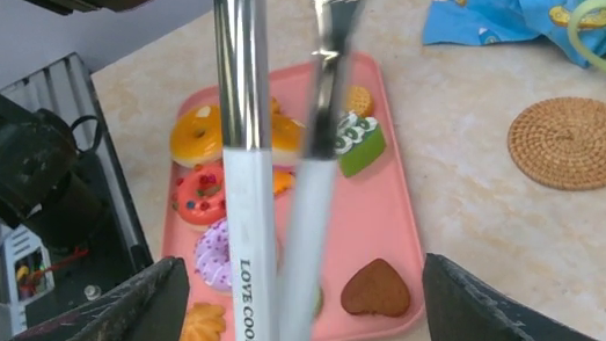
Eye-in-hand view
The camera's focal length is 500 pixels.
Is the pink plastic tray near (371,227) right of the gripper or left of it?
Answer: right
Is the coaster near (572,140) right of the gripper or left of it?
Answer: right
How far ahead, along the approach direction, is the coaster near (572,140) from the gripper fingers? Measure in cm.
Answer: 22
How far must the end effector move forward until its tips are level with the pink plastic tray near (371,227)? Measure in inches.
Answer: 7
